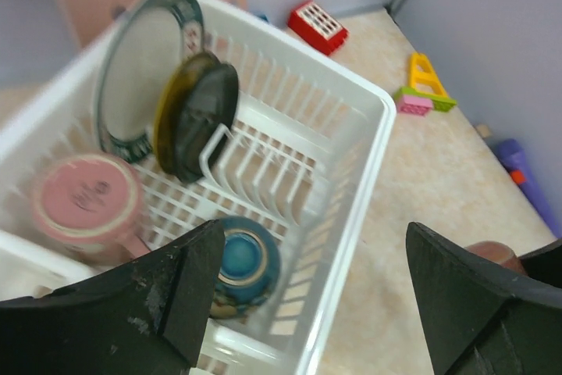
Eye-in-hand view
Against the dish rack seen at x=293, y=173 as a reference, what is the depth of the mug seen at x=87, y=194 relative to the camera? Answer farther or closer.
closer

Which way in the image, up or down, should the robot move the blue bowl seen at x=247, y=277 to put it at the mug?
up

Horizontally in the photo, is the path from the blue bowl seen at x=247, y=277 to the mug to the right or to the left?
left

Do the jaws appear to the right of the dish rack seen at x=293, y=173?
yes

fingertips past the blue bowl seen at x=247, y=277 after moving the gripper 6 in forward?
yes

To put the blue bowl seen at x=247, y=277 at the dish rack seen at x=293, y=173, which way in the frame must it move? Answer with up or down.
up

